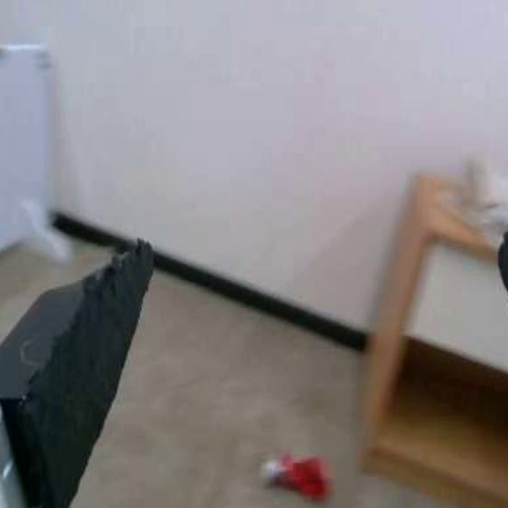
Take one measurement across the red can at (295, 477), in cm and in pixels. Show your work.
Real size ≈ 13.5 cm
Opposite edges: (261, 475), (329, 480)
Apparent size = sqrt((329 - 261)^2 + (480 - 475)^2) = 68 px
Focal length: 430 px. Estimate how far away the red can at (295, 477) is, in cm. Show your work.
Depth = focal length * real size / apparent size = 430 * 13.5 / 68 = 85.4 cm
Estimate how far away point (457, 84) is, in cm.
97.9
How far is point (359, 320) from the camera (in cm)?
121.1
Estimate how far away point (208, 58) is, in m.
1.074
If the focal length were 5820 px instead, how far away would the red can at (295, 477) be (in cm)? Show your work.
Depth = focal length * real size / apparent size = 5820 * 13.5 / 68 = 1155.4 cm
